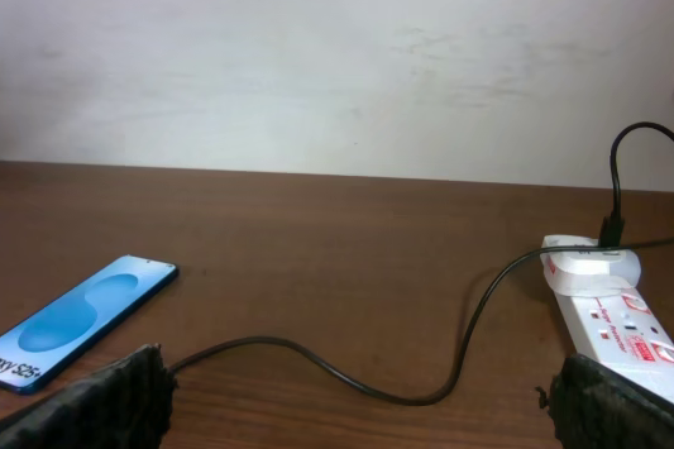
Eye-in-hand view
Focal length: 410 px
The phone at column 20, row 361 sits 338mm from the gripper's fingertips.
The lateral correction needed for the white adapter at column 618, row 335 is to the right.
The forward distance from the fingertips along the tool axis to the white adapter at column 618, row 335 is 169mm.
